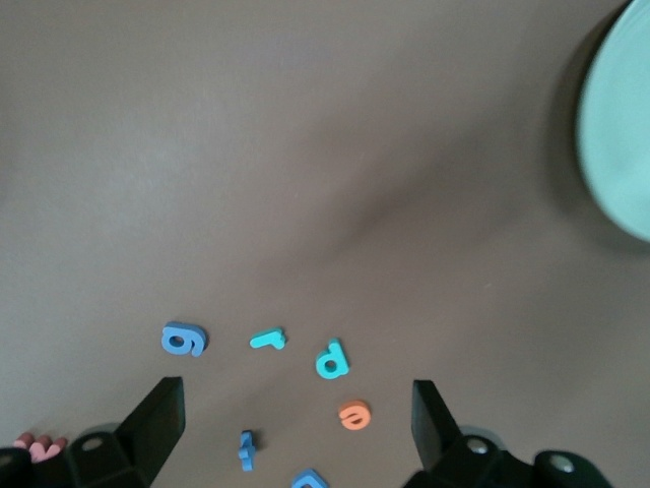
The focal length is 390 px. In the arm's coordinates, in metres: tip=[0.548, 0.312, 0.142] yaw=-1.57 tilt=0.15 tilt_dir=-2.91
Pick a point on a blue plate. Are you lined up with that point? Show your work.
Blue plate: at (614, 102)
Going straight down, the gripper lands at: (305, 273)
Gap right in the picture: about 0.222 m
Gap up in the picture: about 0.125 m
Picture right, in the arm's axes = (cos(yaw), sin(yaw)) = (cos(-1.57), sin(-1.57)) = (0.001, -1.000)
Picture up, in the arm's axes = (-sin(yaw), cos(yaw)) = (1.000, 0.001)
Move = gap right * picture right + gap up * picture up = 0.222 * (0.001, -1.000) + 0.125 * (1.000, 0.001) = (0.125, -0.222) m
New position = tip + move = (0.548, 0.312) + (0.125, -0.222) = (0.673, 0.090) m
Distance to move = sqrt(0.125^2 + (-0.222)^2) = 0.255 m
Lined up (within 0.02 m)? 0.255 >= 0.02, so no
